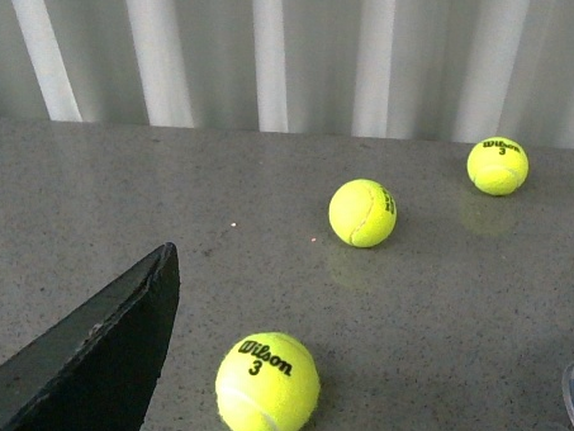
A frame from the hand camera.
hand move to the Wilson ball ... Left by 4.9 cm / down by 20.9 cm / forward by 12.2 cm
